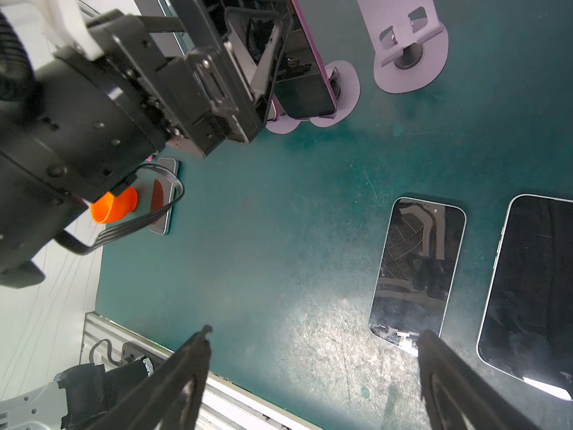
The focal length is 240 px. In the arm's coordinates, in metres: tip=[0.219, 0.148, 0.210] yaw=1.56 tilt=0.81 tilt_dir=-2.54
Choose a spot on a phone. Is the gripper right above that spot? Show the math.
Phone: at (562, 238)
Spot straight below the gripper: (403, 285)
Gap right in the picture ≈ 0.130 m
Gap up in the picture ≈ 0.043 m
Picture right, in the arm's axes = (cos(yaw), sin(yaw)) = (cos(1.56), sin(1.56)) = (0.011, 1.000)
Picture up, in the arm's axes = (-sin(yaw), cos(yaw)) = (-1.000, 0.011)
Move = gap right · picture right + gap up · picture up = 0.130 · (0.011, 1.000) + 0.043 · (-1.000, 0.011) = (-0.042, 0.130) m
Goal = tip + move = (0.219, 0.148) + (-0.042, 0.130) = (0.177, 0.278) m
Distance to move = √((-0.042)² + 0.130²) = 0.137 m
Lined up (within 0.02 m)? 0.137 ≥ 0.02, so no
